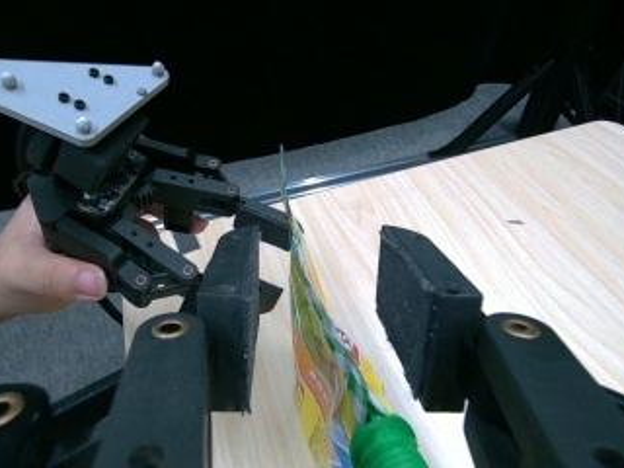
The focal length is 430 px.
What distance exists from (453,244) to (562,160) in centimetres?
19.0

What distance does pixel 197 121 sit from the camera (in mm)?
1131

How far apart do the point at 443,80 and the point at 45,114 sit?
141.0cm

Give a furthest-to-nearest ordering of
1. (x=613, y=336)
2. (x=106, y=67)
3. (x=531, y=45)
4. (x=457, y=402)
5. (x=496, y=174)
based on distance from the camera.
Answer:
(x=531, y=45), (x=496, y=174), (x=613, y=336), (x=106, y=67), (x=457, y=402)

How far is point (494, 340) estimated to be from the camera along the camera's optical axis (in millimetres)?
69

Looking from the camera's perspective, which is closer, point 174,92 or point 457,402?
point 457,402

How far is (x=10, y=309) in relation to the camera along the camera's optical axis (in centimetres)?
24.4

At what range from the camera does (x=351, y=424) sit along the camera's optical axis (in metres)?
0.13

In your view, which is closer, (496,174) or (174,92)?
(496,174)

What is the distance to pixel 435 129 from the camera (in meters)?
1.47

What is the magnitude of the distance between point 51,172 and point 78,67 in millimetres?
57

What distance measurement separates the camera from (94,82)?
0.578ft

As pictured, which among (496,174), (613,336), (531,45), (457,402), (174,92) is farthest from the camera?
(531,45)

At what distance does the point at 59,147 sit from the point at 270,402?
0.22 meters

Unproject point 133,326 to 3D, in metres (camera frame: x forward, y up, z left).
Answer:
(0.357, -0.080, 0.155)

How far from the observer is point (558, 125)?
1483 mm

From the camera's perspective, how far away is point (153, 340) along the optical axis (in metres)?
0.06

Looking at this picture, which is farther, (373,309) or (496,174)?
(496,174)

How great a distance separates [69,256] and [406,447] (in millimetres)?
184

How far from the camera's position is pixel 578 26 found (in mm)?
1182

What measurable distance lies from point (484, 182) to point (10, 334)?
3.781ft

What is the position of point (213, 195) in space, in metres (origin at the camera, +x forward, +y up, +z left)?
(0.236, 0.021, 0.056)

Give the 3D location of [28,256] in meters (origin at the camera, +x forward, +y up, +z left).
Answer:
(0.213, -0.012, 0.150)
